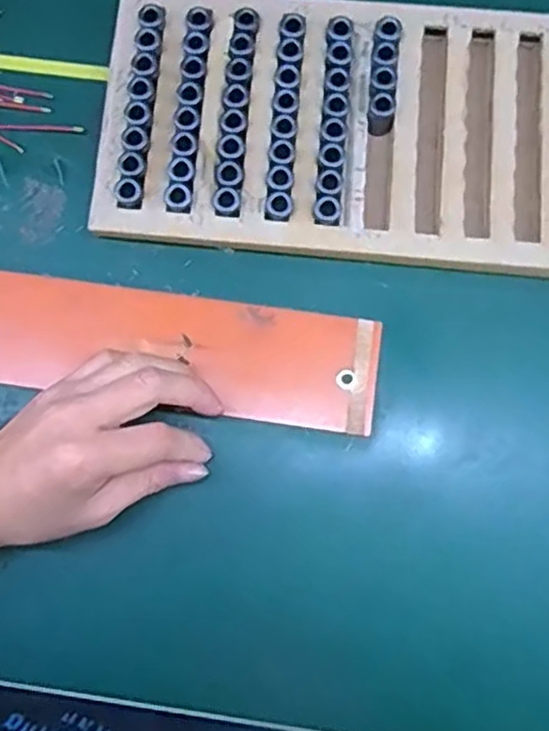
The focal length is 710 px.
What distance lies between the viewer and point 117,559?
0.43 meters

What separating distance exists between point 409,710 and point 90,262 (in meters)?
0.34

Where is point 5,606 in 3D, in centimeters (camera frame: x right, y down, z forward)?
(-15.9, 14.1, 42.1)

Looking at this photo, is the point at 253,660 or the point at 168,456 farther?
the point at 253,660

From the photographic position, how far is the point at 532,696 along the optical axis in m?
0.44

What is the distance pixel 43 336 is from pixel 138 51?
0.19m

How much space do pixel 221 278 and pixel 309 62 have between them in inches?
5.98

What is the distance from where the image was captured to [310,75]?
448mm

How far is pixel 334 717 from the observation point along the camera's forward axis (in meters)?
0.43

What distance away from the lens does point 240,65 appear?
17.28 inches

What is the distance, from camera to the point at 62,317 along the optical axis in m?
0.44

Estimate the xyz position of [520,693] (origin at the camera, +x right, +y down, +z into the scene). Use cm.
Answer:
(14.5, 19.3, 44.3)

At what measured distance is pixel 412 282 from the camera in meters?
0.45

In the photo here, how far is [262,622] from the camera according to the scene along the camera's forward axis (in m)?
0.45

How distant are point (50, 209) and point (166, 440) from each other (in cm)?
18.0

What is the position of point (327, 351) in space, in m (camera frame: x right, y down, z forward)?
(0.032, -0.010, 0.443)

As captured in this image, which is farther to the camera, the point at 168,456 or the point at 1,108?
the point at 1,108

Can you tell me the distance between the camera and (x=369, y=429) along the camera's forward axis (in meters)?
0.44

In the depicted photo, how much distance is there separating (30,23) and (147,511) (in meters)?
0.34

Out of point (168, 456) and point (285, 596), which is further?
point (285, 596)

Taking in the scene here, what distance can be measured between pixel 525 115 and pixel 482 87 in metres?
0.03
